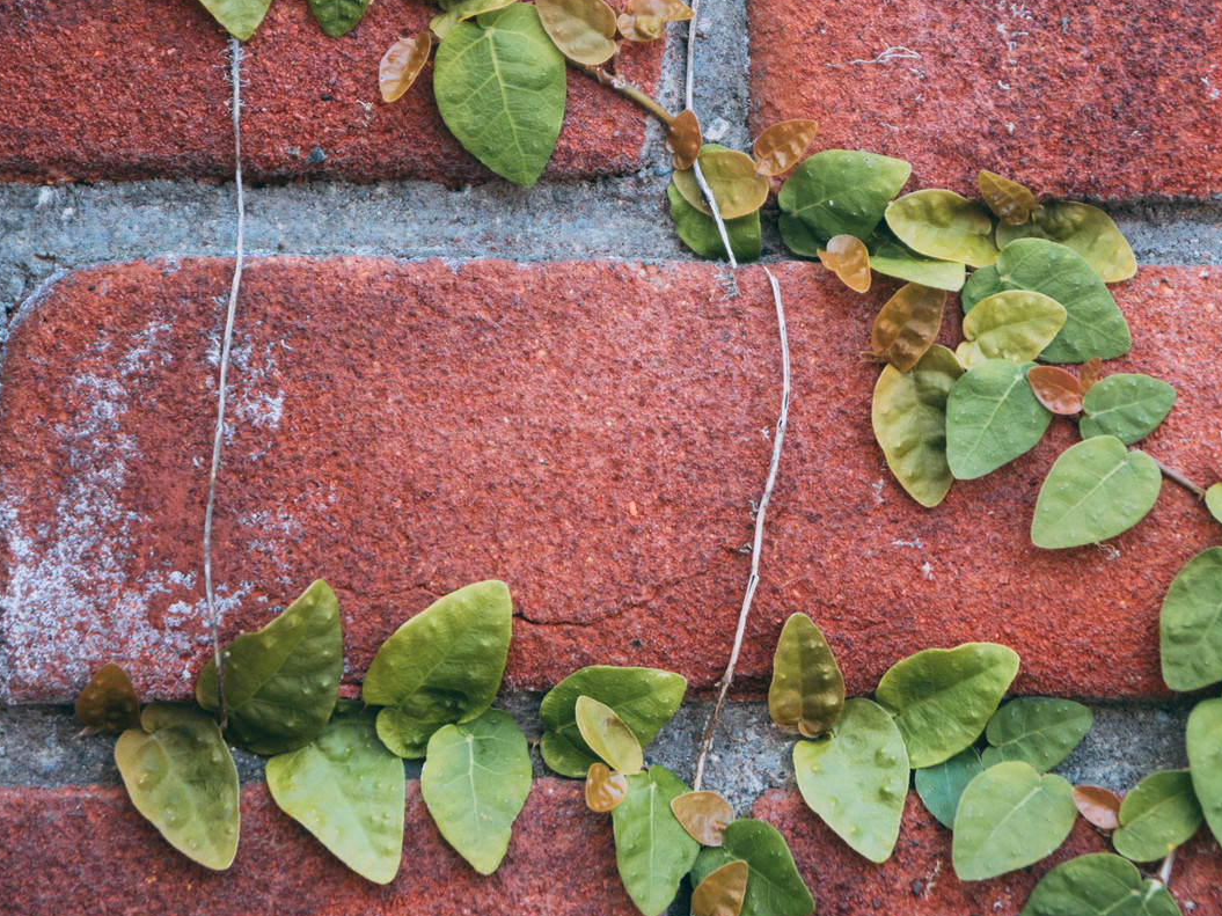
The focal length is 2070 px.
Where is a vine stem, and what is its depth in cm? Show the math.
Pixel: (227, 369)
Edge pixels: (221, 731), (239, 41)
Apparent size = √((239 - 221)² + (731 - 41)²) = 690 px
Actual size ≈ 10.1 cm
Depth = focal length · actual size / apparent size = 2070 · 10.1 / 690 = 30.3 cm
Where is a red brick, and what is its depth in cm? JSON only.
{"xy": [619, 461], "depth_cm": 30.1}
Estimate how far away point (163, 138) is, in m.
0.31
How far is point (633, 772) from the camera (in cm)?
29.6
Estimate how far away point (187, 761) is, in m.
0.30
